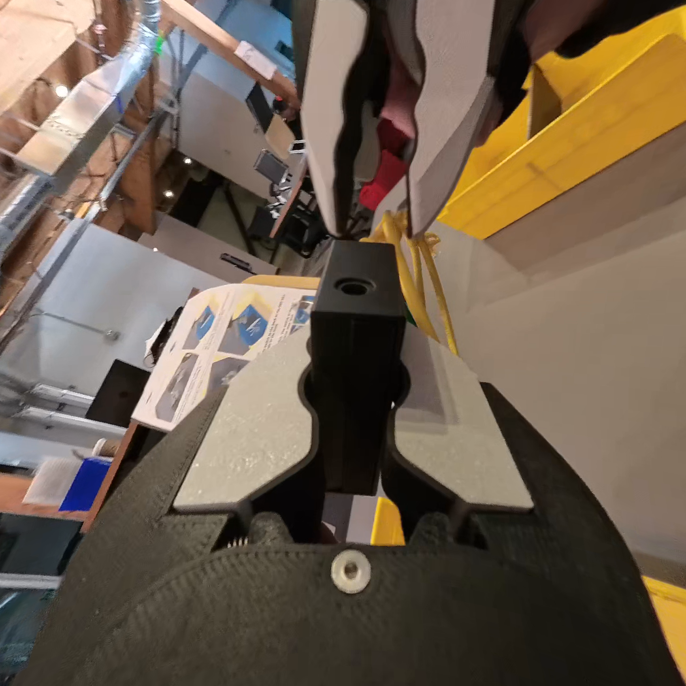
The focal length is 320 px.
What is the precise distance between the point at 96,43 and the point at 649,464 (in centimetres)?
555.6

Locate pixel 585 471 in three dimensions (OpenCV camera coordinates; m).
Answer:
(0.220, 0.117, 0.278)

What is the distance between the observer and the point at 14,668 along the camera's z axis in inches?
135.30

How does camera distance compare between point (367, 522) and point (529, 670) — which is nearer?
point (529, 670)

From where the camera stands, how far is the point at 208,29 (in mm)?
3761

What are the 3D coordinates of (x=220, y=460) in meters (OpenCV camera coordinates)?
(-0.027, 0.026, 0.071)

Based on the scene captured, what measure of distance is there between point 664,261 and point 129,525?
417 mm

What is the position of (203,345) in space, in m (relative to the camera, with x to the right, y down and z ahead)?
(-0.250, 0.007, 0.584)

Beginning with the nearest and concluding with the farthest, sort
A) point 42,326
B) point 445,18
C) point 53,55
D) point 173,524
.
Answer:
point 173,524, point 445,18, point 53,55, point 42,326

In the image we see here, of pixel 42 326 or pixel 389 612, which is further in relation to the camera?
pixel 42 326

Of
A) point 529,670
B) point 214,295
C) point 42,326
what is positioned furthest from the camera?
point 42,326

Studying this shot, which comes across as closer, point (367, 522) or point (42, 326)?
point (367, 522)

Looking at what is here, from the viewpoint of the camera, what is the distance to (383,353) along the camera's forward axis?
0.083 metres

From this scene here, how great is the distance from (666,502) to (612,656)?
289 mm

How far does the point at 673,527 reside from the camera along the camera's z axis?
0.714 feet

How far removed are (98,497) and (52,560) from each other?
3503 mm

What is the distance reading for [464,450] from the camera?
71mm

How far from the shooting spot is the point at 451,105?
11.3cm

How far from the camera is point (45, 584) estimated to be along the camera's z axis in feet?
9.358

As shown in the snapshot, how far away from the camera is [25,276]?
11.121ft

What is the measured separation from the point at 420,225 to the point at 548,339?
310 millimetres

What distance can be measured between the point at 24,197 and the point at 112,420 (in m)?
2.489

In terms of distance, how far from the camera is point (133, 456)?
1.513 m
